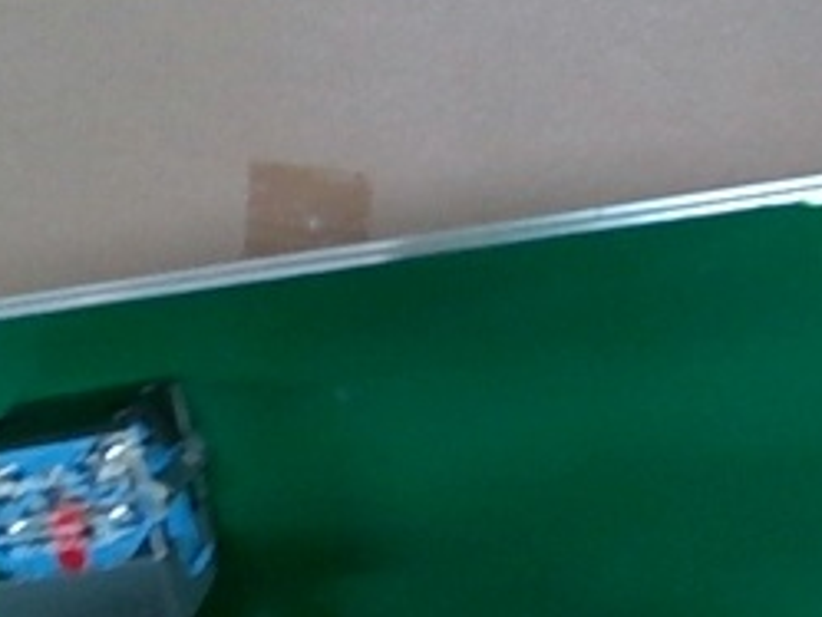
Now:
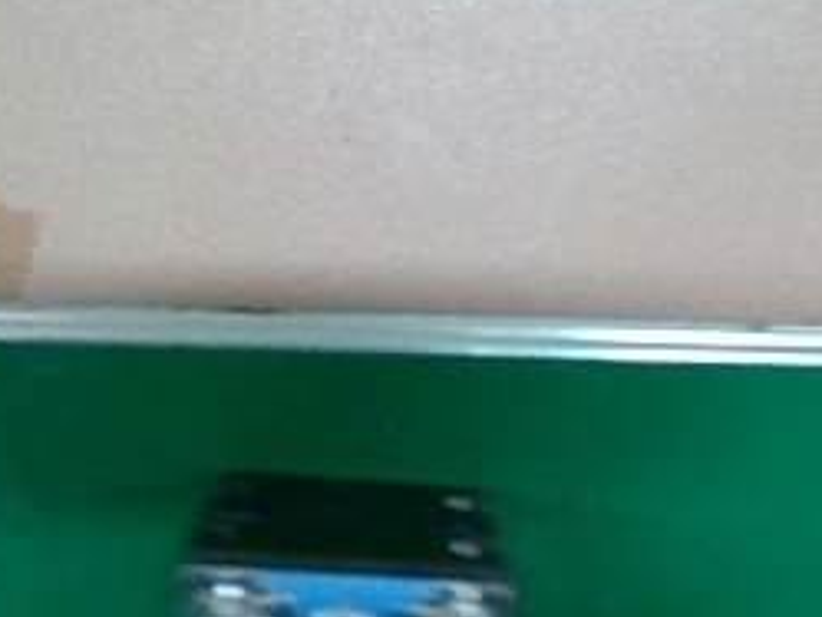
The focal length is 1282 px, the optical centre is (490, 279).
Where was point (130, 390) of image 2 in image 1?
[502, 271]
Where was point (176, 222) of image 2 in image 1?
[469, 160]
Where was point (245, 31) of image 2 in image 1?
[495, 10]
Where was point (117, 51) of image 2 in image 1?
[405, 43]
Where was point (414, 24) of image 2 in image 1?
out of view
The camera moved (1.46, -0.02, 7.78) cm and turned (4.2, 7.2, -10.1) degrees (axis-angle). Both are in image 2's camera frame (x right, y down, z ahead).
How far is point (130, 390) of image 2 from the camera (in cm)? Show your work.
In image 1: (502, 271)
Lens distortion: small
Without the rotation = (502, 271) rotated by (-4.2, -7.2, 10.1) degrees = (334, 353)
Shift in x = 334 − 130 = 204 px
Pixels from centre = 334 − 490 = -156 px
Depth = (focal length × move right − pixels from centre × move ahead) ÷ shift = (1282 × 1.46 − (-156) × 7.78) ÷ 204 = (1871.72 − (-1213.68)) ÷ 204 = 3085.4 ÷ 204 = 15.1 cm
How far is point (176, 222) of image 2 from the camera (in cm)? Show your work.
In image 1: (469, 160)
Lens distortion: small
Without the rotation = (469, 160) rotated by (-4.2, -7.2, 10.1) degrees = (321, 237)
Shift in x = 321 − 176 = 145 px
Pixels from centre = 321 − 490 = -169 px
Depth = (focal length × move right − pixels from centre × move ahead) ÷ shift = (1282 × 1.46 − (-169) × 7.78) ÷ 145 = (1871.72 − (-1314.82)) ÷ 145 = 3186.54 ÷ 145 = 22.0 cm
